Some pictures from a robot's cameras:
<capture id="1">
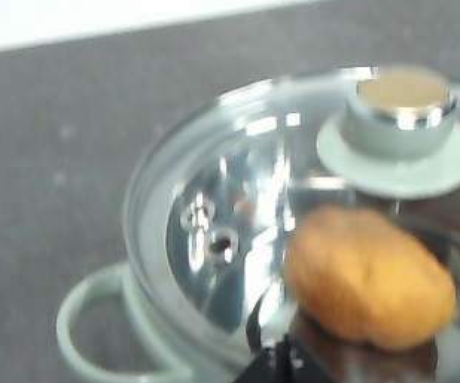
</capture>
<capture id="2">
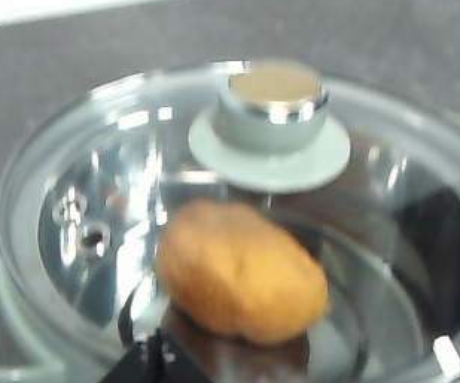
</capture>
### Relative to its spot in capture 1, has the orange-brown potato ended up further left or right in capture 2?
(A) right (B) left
(B)

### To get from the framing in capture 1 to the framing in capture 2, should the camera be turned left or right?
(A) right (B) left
(A)

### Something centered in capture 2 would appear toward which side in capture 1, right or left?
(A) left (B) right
(B)

